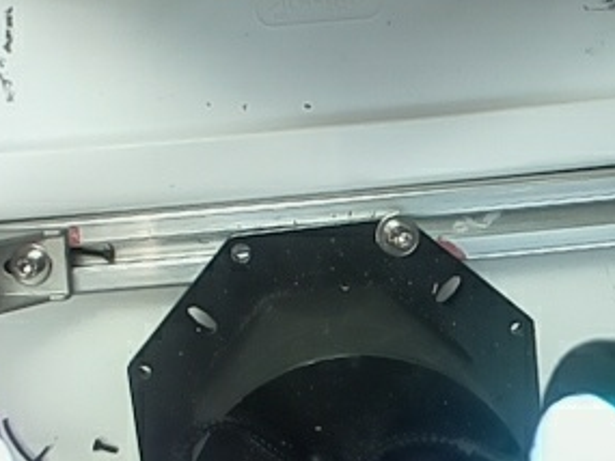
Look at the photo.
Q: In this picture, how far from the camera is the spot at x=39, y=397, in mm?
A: 280
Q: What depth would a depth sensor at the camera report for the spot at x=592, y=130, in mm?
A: 282
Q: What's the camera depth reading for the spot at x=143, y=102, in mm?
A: 273
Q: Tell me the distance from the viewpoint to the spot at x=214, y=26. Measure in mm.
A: 273
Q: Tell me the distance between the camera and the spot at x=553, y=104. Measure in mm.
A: 282
